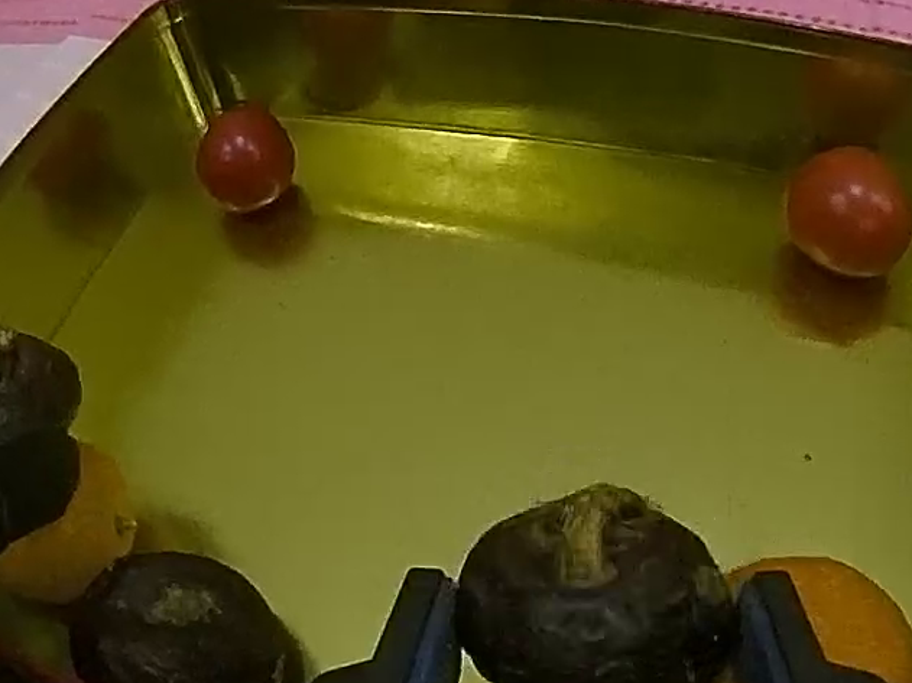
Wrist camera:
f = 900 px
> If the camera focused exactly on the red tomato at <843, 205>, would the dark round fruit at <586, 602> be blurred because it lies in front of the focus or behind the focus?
in front of the focus
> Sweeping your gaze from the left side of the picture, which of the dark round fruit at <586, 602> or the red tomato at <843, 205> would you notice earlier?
the dark round fruit
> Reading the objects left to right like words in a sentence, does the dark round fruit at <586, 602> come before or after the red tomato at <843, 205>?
before
